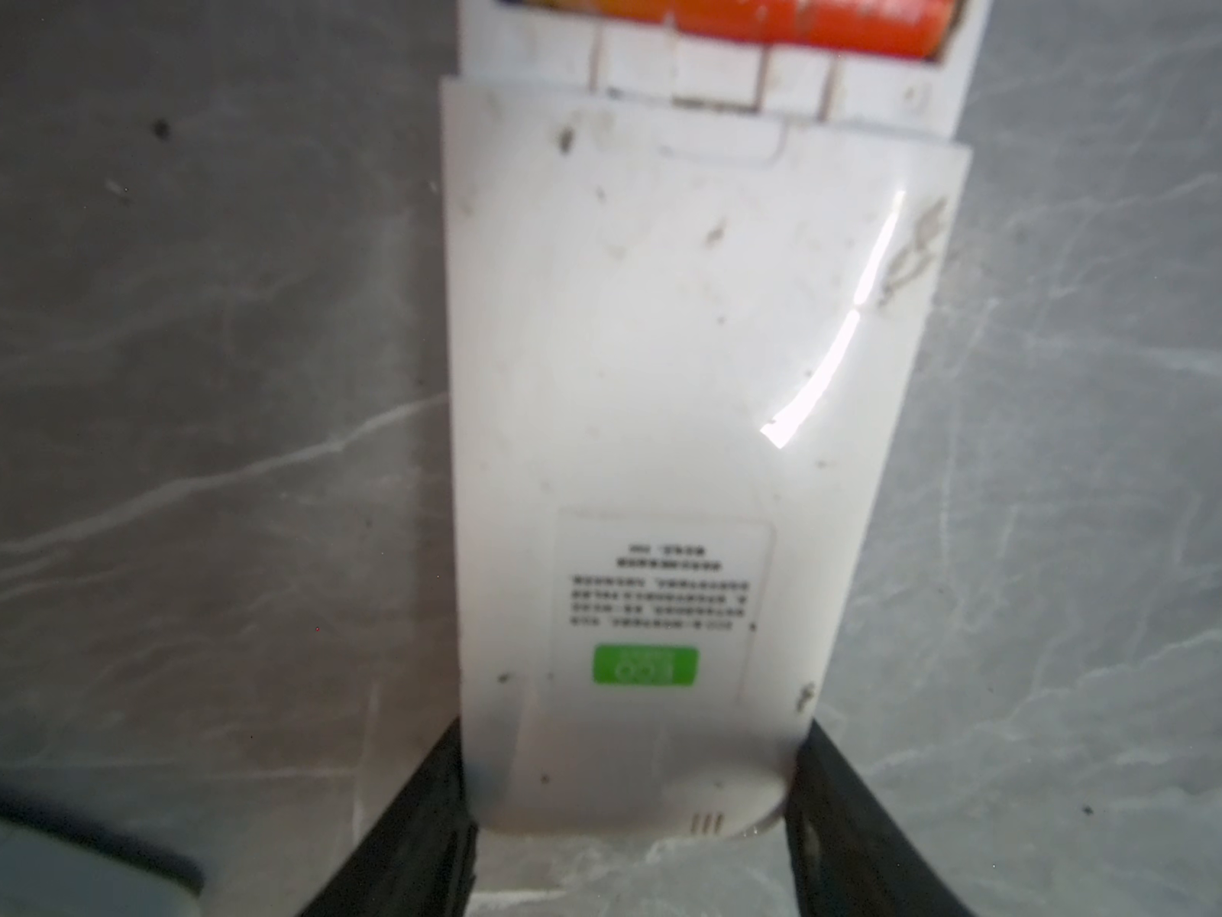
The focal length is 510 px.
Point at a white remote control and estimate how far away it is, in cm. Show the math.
Location: (670, 397)
Edges: (606, 831), (706, 113)
Span in the image = sqrt((706 - 606)^2 + (831 - 113)^2) = 725 px
Real span ≈ 9.5 cm
Depth = focal length * real span / span in the image = 510 * 9.5 / 725 = 6.7 cm
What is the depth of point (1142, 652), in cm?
9.9
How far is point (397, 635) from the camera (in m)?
0.091
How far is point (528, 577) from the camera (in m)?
0.067
